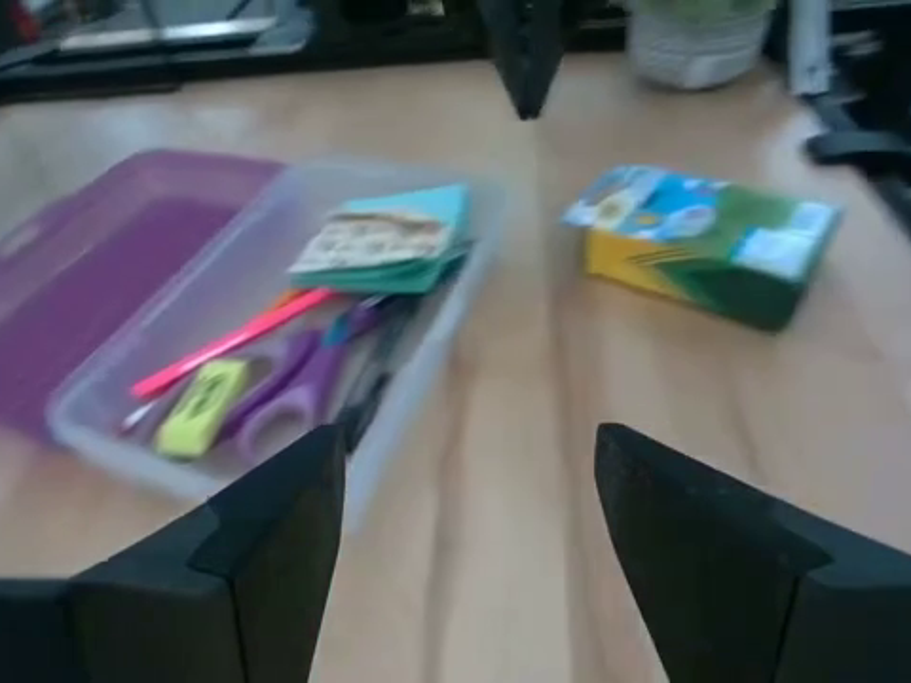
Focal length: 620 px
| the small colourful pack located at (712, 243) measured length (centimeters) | 11.1 |
